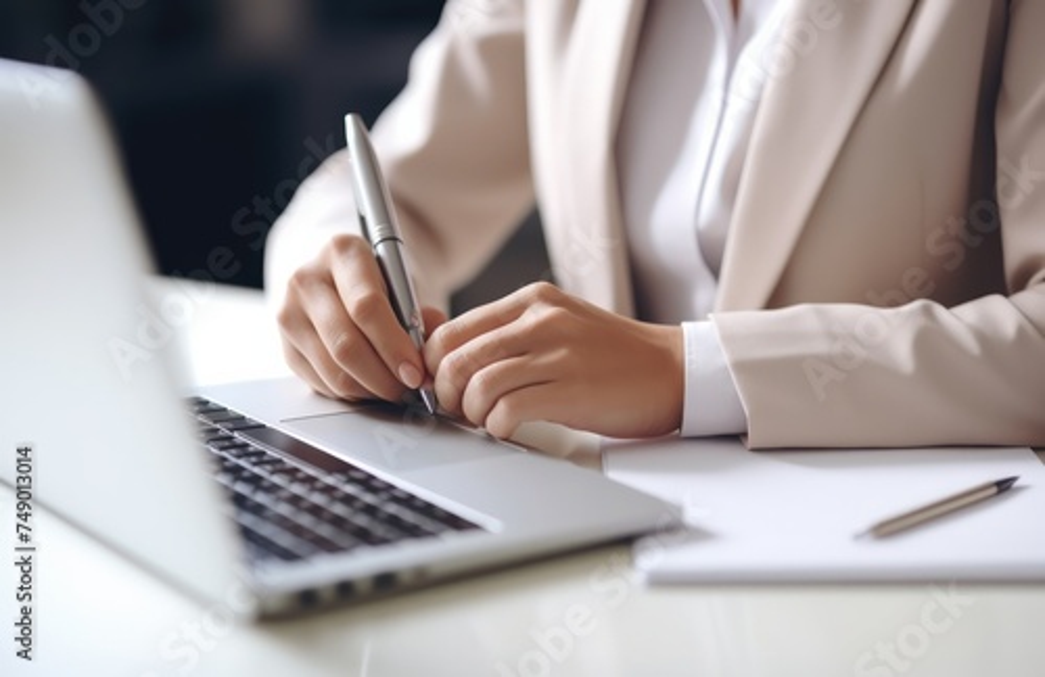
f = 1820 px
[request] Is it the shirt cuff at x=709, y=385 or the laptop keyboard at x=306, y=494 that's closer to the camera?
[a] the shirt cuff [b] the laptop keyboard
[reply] [b]
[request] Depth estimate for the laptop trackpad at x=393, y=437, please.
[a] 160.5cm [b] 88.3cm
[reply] [b]
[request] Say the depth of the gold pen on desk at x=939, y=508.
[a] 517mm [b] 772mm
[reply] [b]
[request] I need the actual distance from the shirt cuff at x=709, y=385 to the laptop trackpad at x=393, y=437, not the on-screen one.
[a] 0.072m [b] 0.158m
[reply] [b]
